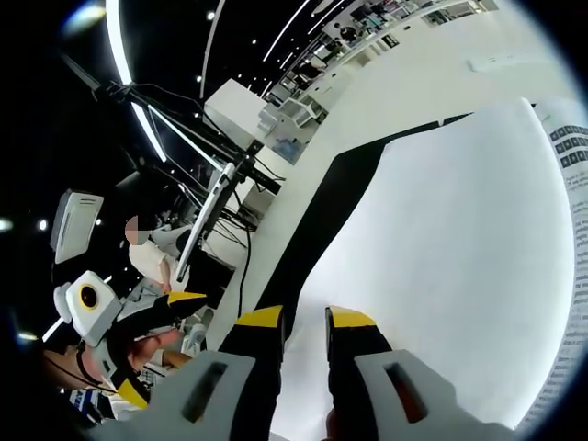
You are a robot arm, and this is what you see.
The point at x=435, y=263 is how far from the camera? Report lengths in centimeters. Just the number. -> 8.8
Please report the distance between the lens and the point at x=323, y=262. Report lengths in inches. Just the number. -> 6.8
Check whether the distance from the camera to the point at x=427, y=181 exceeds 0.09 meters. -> Yes.
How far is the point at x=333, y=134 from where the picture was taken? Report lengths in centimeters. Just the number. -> 36.3
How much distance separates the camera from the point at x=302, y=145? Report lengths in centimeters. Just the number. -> 351.0
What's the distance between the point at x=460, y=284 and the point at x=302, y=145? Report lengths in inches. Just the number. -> 148.6
